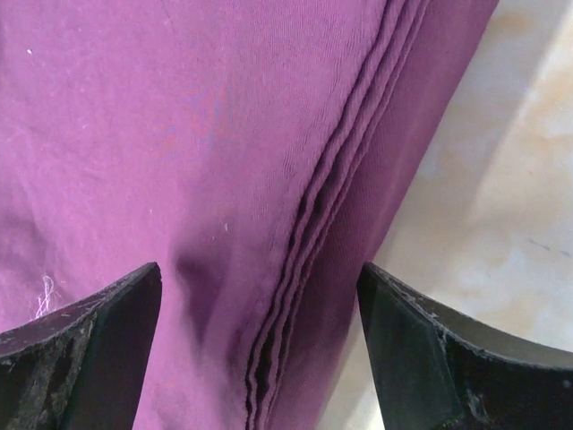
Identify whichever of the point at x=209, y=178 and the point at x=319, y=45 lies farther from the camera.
point at x=209, y=178
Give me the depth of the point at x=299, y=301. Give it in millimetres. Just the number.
141
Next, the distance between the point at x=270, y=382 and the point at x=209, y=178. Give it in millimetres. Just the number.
83
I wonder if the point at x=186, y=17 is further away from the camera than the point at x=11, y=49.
No.
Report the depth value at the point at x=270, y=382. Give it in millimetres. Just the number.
147
